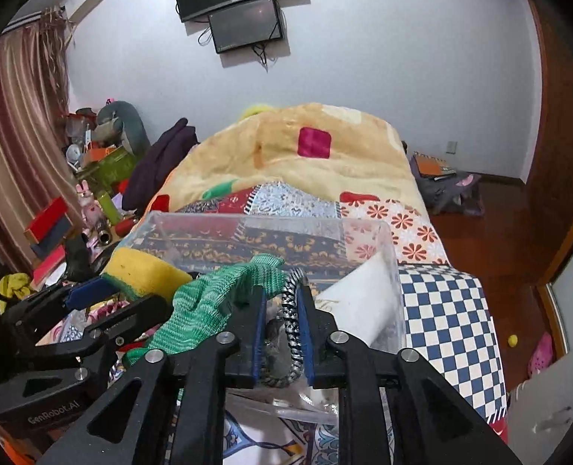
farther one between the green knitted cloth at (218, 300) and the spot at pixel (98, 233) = the spot at pixel (98, 233)
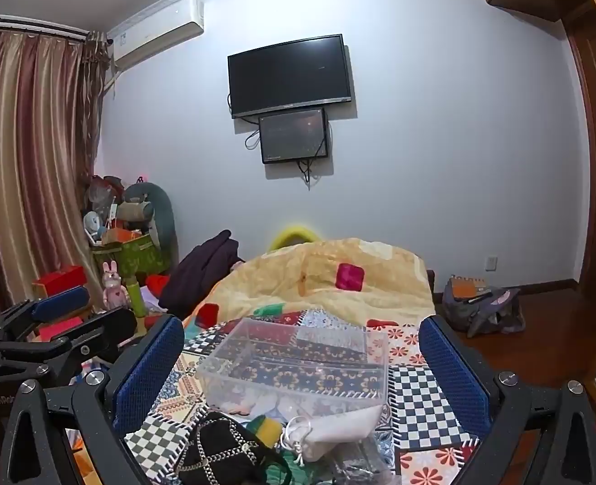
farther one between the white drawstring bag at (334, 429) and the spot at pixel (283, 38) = the spot at pixel (283, 38)
